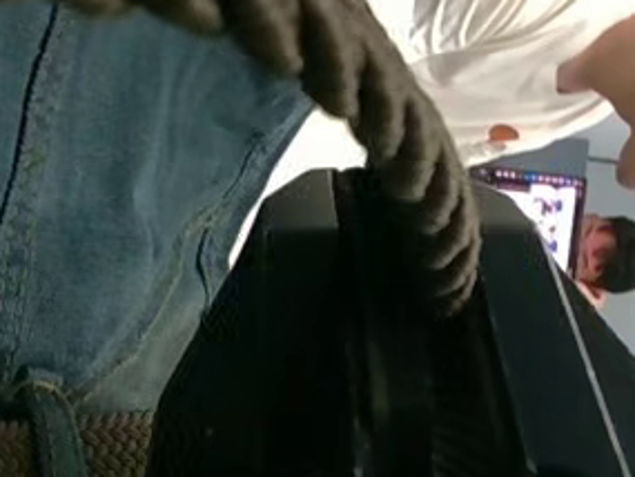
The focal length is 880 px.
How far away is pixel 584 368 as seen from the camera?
6.4 cm

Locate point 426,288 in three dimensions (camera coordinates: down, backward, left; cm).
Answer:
(0.4, -6.7, -0.8)

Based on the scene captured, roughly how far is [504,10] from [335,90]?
82.9 centimetres

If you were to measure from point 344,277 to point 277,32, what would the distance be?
0.89 inches

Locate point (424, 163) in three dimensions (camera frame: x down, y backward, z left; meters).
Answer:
(-0.005, -0.062, -0.008)

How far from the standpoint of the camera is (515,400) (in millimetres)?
60

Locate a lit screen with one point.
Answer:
(544,212)

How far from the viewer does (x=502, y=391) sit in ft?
0.200

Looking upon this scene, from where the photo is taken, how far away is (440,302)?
0.067 metres

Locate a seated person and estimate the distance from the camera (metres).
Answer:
(616, 83), 0.882 metres

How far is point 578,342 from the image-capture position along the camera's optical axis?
2.58 inches

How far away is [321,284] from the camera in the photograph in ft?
0.230

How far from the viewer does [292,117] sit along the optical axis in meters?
0.333

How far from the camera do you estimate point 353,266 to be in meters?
0.073
